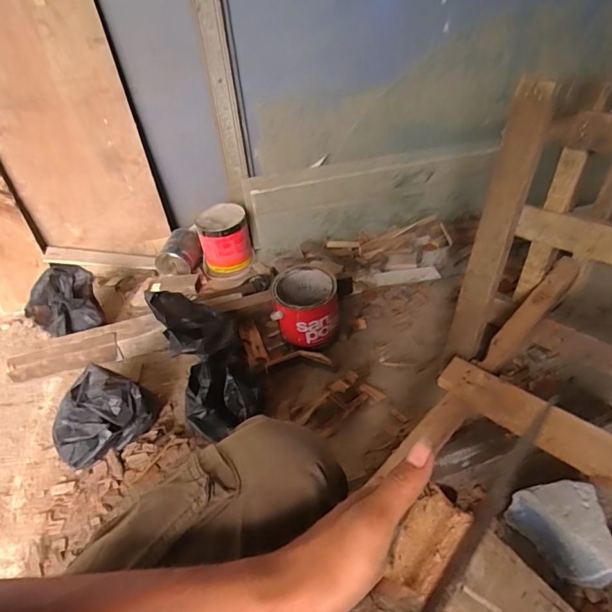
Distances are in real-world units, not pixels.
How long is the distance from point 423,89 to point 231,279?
2.807ft

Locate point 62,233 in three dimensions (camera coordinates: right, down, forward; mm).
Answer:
(-735, -221, 1349)

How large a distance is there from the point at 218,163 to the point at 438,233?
0.74 meters

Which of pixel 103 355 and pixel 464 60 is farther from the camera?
pixel 464 60

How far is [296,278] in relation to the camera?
108.3 centimetres

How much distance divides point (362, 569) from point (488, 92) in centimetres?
151.9

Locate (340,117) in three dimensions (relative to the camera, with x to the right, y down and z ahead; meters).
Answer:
(0.108, -0.595, 1.407)

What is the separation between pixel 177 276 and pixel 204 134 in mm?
431

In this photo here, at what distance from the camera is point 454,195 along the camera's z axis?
57.86 inches

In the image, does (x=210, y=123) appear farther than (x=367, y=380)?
Yes

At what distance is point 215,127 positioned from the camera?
51.82 inches

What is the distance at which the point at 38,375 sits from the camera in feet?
3.50

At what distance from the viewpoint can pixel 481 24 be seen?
4.474 ft

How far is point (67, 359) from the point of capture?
1064 millimetres

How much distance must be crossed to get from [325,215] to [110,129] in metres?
0.67

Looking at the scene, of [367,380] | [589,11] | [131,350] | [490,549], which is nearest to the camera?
[490,549]

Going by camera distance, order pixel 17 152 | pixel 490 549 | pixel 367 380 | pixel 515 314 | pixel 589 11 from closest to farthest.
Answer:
pixel 490 549 < pixel 515 314 < pixel 367 380 < pixel 17 152 < pixel 589 11

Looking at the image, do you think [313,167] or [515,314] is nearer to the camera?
[515,314]

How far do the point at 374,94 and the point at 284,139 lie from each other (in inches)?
12.45

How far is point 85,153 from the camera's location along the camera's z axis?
128.8 centimetres

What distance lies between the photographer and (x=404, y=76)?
1.41 meters

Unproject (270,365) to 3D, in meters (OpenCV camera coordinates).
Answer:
(-0.081, 0.137, 1.026)

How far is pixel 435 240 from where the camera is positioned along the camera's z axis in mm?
1412
